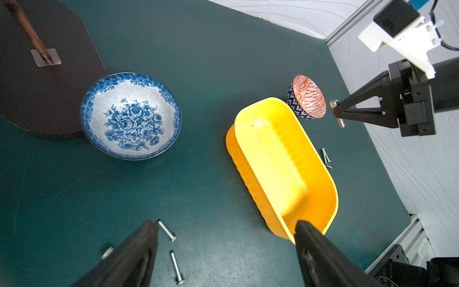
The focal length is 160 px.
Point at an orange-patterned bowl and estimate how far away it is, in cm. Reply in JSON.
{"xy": [313, 104], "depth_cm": 43.9}
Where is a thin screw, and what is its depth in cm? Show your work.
Location: (171, 234)
Endpoints: (159, 219), (174, 239)
Span in pixels = √((174 - 159)² + (239 - 219)²) = 25 px
Real span ≈ 3.5 cm
Distance = focal length × real span / span in pixels = 160 × 3.5 / 25 = 22.4 cm
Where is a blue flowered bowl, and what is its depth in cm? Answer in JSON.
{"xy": [131, 115], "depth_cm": 24.6}
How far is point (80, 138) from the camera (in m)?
0.221
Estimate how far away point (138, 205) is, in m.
0.225
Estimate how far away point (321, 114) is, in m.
0.418
